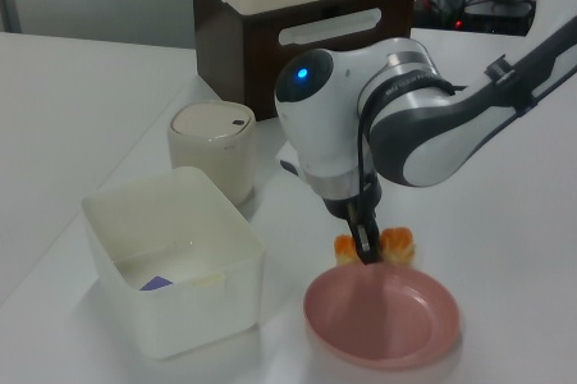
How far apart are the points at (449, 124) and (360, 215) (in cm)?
22.9
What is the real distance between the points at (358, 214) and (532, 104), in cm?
26.0
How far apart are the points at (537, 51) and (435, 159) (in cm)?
13.7
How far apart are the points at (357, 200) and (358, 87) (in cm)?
16.3
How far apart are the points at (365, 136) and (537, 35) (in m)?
0.217
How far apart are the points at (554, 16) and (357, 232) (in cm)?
35.8
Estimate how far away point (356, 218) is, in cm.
98.2
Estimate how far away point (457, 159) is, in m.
0.792
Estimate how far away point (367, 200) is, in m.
0.964
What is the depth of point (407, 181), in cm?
80.8
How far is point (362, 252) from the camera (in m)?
1.000
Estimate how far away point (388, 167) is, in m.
0.807
